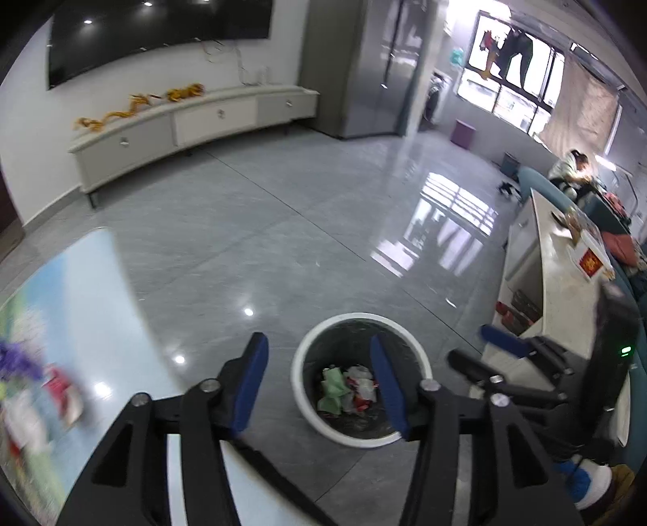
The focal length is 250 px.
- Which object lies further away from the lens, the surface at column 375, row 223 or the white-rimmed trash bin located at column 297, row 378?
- The farther one is the surface at column 375, row 223.
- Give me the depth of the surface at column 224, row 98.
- That's 1184 millimeters.
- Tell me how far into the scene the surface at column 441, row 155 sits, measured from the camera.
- 2133 millimeters.
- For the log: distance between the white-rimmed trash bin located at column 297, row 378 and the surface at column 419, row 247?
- The distance is about 877 millimeters.
